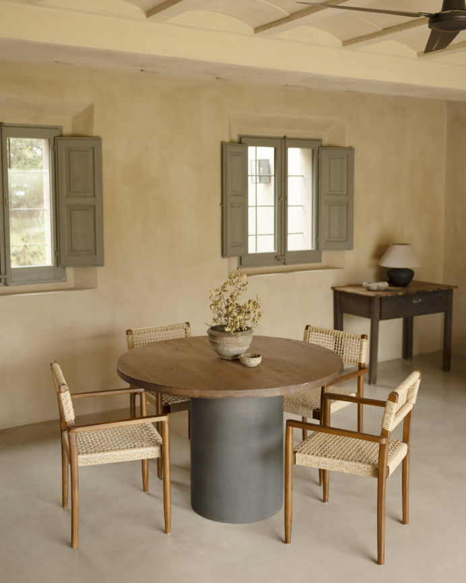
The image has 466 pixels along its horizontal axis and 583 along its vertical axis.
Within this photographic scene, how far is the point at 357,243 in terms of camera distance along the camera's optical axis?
6.77 m

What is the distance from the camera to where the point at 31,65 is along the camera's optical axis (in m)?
4.89

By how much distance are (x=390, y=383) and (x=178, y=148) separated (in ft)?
9.72

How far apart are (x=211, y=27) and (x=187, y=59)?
11.5 inches

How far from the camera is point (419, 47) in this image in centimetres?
570

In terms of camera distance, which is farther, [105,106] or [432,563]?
[105,106]

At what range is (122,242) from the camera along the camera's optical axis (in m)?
5.42

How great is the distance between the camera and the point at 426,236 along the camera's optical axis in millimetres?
7246

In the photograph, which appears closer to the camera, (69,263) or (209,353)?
(209,353)

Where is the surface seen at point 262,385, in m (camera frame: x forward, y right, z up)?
(3.23, 0.15, -0.47)

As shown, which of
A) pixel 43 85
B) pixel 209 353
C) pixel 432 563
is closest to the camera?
pixel 432 563

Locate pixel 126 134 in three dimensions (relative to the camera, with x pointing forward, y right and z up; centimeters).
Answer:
(536, -88, 130)

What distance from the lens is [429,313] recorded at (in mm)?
6500

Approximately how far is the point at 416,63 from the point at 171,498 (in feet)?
14.3

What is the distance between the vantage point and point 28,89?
491cm

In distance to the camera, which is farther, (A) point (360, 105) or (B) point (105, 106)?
(A) point (360, 105)

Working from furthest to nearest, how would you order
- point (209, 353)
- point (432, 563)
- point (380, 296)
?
point (380, 296)
point (209, 353)
point (432, 563)

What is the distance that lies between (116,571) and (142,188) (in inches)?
128

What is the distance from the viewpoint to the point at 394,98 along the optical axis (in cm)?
678

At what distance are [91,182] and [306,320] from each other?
2.51m

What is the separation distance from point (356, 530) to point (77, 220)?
3222 millimetres

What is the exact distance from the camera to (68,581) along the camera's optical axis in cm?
299

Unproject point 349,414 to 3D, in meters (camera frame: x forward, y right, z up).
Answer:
(5.33, 0.96, -1.01)
